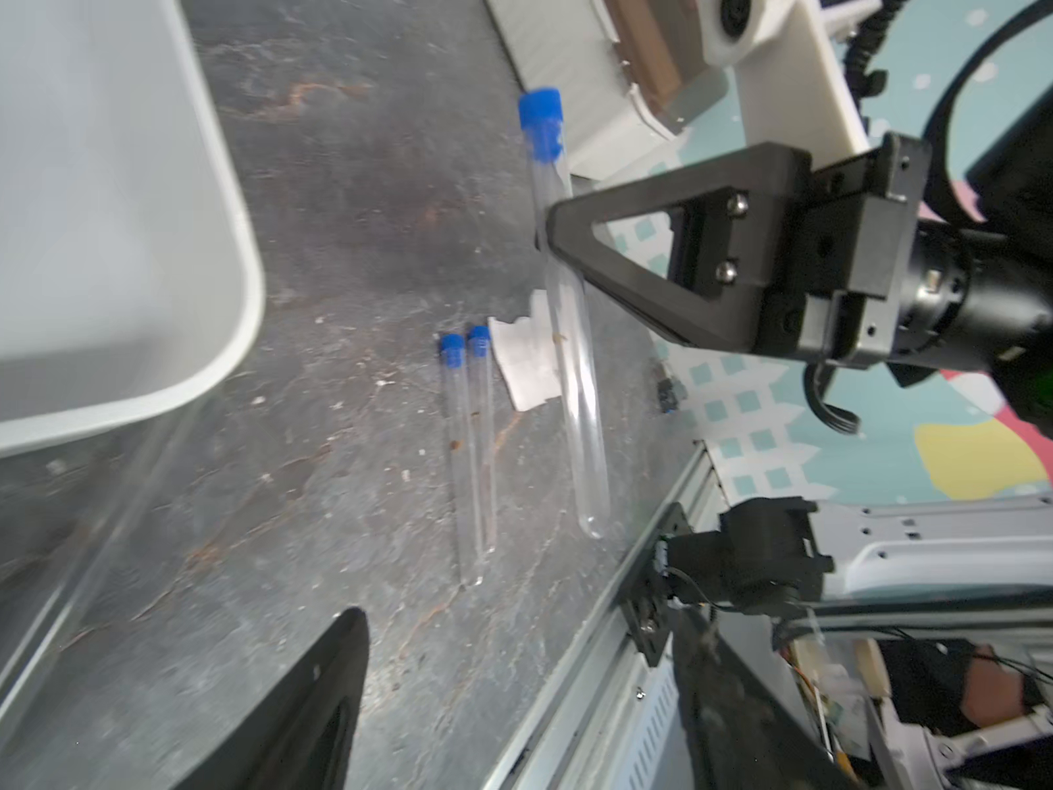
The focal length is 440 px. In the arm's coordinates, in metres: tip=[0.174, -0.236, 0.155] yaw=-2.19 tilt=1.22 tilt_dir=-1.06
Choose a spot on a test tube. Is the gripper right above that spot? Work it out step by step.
Test tube: pixel (454, 343)
Going straight down, the gripper lands at: (239, 651)
Offset right in the picture ≈ 0.082 m
Offset up in the picture ≈ 0.178 m
Picture right, in the arm's axes = (cos(yaw), sin(yaw)) = (cos(-2.19), sin(-2.19)) = (-0.580, -0.814)
Picture up, in the arm's axes = (-sin(yaw), cos(yaw)) = (0.814, -0.580)
Move = offset right × picture right + offset up × picture up = 0.082 × (-0.580, -0.814) + 0.178 × (0.814, -0.580) = (0.097, -0.170) m
Target = tip + move = (0.174, -0.236) + (0.097, -0.170) = (0.271, -0.406) m
Length of the move = √(0.097² + (-0.170)²) = 0.196 m
Lined up (within 0.02 m)? 0.196 ≥ 0.02, so no
